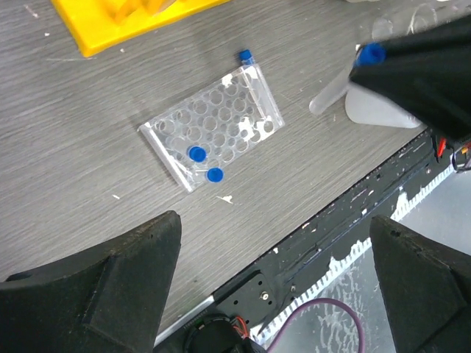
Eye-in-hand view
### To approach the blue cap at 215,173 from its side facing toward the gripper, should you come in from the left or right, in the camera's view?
Right

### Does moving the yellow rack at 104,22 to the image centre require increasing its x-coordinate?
Yes

